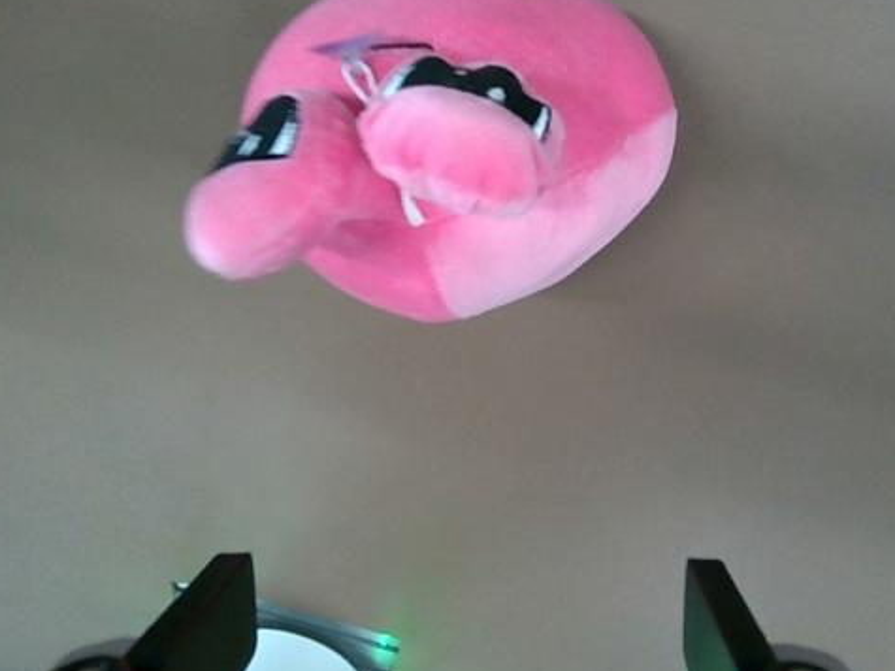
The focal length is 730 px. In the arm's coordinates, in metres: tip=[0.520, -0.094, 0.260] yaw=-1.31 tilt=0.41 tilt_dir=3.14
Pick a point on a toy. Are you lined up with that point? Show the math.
Toy: pixel (455, 136)
Going straight down, the gripper lands at: (532, 295)
Gap right in the picture ≈ -0.014 m
Gap up in the picture ≈ 0.079 m
Picture right, in the arm's axes = (cos(yaw), sin(yaw)) = (cos(-1.31), sin(-1.31)) = (0.258, -0.966)
Picture up, in the arm's axes = (-sin(yaw), cos(yaw)) = (0.966, 0.258)
Move = gap right · picture right + gap up · picture up = -0.014 · (0.258, -0.966) + 0.079 · (0.966, 0.258) = (0.073, 0.034) m
Goal = tip + move = (0.520, -0.094) + (0.073, 0.034) = (0.593, -0.060) m
Length of the move = √(0.073² + 0.034²) = 0.081 m
Lined up (within 0.02 m)? 0.081 ≥ 0.02, so no
